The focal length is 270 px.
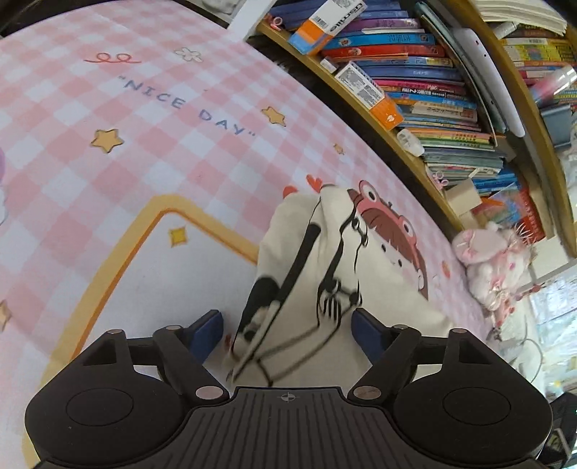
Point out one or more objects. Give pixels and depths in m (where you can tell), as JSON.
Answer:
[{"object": "low wooden bookshelf", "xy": [361, 106], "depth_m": 0.412}, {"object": "pink-and-white plush toy", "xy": [494, 263], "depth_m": 0.464}, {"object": "pink checked mat", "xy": [152, 152], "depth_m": 0.178}, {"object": "cream garment", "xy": [393, 303]}]

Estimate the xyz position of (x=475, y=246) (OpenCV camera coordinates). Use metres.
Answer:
(0.401, -0.006, 0.486)

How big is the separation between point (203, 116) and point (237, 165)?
0.064m

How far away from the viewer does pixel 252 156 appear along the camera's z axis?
0.243 meters

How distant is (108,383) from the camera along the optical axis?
54mm

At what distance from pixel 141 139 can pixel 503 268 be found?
659 millimetres

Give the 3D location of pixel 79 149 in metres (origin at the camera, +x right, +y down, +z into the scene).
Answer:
(-0.150, -0.071, 0.139)

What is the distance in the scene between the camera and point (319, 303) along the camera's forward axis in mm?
155

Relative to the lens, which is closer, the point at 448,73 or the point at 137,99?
the point at 137,99

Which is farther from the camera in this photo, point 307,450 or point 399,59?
point 399,59

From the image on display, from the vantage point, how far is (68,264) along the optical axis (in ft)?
0.378

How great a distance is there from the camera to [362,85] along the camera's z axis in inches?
15.40

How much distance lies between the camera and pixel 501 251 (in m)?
0.457

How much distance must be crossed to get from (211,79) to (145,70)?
81 mm

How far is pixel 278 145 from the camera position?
0.275 m

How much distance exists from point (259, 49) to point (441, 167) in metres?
0.440

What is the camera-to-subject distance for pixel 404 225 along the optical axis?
0.393 m
